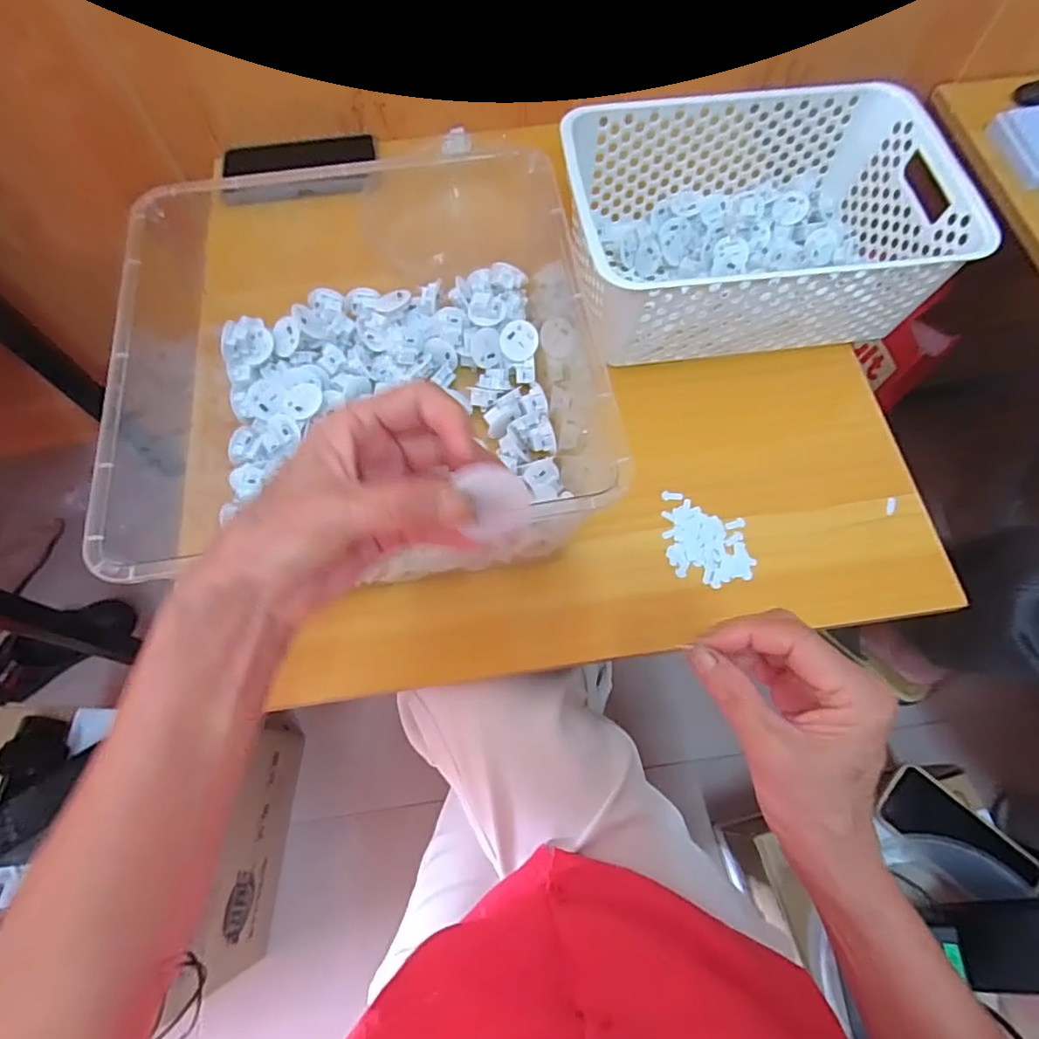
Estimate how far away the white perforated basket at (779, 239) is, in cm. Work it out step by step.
Opposite edges: (577, 240), (984, 200)
Real size ≈ 36.2 cm
Apparent size = sqrt((984 - 577)^2 + (240 - 200)^2) = 409 px
Focal length ≈ 580 px
Depth = focal length * real size / apparent size = 580 * 36.2 / 409 = 51.3 cm
